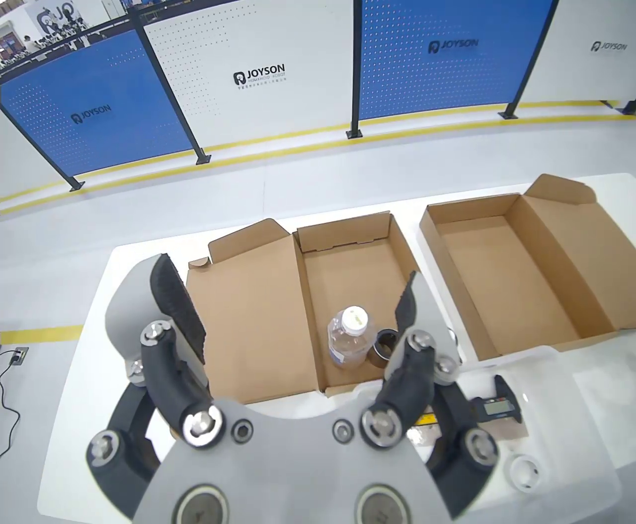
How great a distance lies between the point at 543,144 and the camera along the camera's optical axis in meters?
1.863

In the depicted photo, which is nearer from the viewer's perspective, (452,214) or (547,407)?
(547,407)

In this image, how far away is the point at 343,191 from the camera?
72.35 inches

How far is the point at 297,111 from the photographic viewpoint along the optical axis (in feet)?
6.760

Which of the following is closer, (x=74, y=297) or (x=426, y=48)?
(x=74, y=297)

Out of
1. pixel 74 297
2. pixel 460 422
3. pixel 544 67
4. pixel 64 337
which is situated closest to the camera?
pixel 460 422

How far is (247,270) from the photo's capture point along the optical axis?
0.508 m

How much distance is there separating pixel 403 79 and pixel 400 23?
1.318ft

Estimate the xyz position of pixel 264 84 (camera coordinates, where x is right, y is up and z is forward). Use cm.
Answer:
(-29.8, 145.3, 185.3)

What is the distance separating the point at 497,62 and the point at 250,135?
2.195 m

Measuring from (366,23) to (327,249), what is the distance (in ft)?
6.488

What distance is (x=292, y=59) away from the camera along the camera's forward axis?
67.93 inches

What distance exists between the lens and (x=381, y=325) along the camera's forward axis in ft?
1.473

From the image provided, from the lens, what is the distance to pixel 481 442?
6.7 cm

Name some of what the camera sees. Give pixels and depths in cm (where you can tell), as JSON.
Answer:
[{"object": "caliper", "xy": [498, 407], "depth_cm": 34.2}, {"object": "bin", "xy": [560, 412]}]

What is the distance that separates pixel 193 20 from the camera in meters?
1.481

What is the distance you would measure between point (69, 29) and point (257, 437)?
269.8 cm

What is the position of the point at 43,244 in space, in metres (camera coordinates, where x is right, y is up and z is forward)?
(-2.248, 0.176, 1.919)
